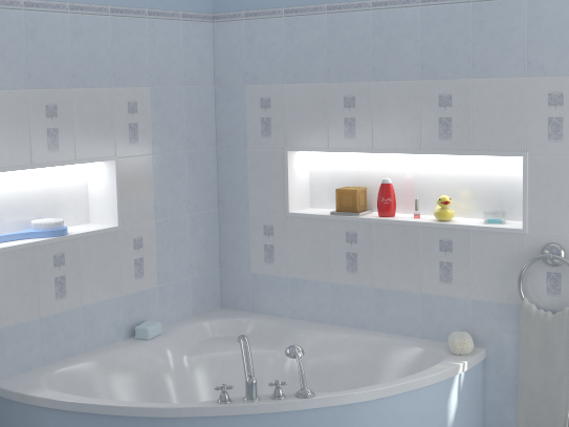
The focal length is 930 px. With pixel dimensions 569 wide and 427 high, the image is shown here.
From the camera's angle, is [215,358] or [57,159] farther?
[215,358]

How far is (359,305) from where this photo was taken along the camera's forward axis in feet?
15.2

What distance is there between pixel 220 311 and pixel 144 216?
783 millimetres

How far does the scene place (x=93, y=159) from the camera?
4.29 metres

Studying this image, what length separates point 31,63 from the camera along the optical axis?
13.0ft

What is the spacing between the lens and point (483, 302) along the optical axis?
4238 millimetres

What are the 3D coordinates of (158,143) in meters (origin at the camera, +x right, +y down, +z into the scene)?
(-0.63, -0.35, 4.64)

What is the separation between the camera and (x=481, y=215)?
14.4 feet

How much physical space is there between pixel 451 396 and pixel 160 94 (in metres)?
2.01

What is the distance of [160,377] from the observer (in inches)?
173

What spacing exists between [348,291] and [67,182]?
1475mm

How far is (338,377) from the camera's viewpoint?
14.8 feet

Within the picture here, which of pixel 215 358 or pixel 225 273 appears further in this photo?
pixel 225 273

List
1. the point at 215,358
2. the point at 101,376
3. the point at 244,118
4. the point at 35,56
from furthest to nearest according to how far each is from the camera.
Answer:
the point at 244,118 → the point at 215,358 → the point at 101,376 → the point at 35,56

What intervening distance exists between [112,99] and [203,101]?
67 cm

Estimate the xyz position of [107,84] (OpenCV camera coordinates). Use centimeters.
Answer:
(-83, -60, 433)

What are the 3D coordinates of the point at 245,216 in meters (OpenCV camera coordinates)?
(-0.21, 0.02, 4.96)

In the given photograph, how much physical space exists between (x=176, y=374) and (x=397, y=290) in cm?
113

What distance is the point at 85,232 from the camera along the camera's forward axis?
4269 millimetres

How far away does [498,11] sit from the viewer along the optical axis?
4026mm

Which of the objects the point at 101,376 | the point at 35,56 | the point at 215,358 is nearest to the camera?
the point at 35,56

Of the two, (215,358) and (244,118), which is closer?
(215,358)

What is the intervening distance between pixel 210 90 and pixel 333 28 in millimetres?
812
